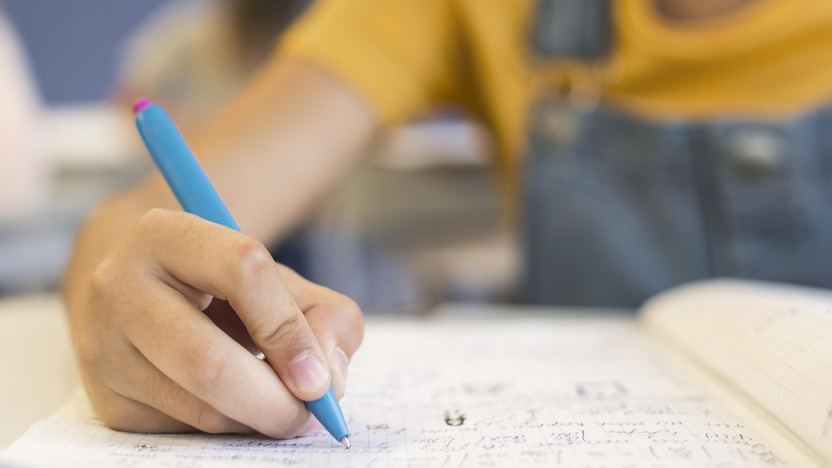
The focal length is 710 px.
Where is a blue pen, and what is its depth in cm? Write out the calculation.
Location: (210, 211)
Endpoints: (141, 101), (348, 448)
Apparent size = √((348 - 141)² + (448 - 101)²) = 404 px
Physical size ≈ 12.8 cm
Distance from the camera = focal length · physical size / apparent size = 710 · 12.8 / 404 = 22.5 cm
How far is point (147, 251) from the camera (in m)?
0.201
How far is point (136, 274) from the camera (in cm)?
20.2
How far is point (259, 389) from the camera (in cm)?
19.8
